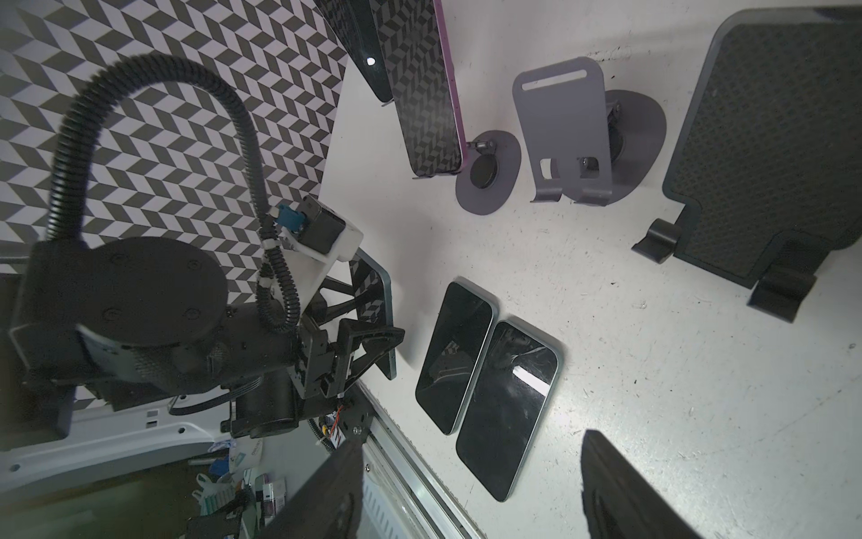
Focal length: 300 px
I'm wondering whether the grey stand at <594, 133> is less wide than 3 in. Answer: No.
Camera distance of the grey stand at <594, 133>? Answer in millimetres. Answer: 181 mm.
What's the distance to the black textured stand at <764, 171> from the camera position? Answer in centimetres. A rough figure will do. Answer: 12 cm.
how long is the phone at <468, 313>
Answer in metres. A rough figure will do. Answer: 0.15 m.
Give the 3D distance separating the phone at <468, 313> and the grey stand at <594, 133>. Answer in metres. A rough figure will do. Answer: 0.19 m.
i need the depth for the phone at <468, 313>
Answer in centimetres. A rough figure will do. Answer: 31 cm.
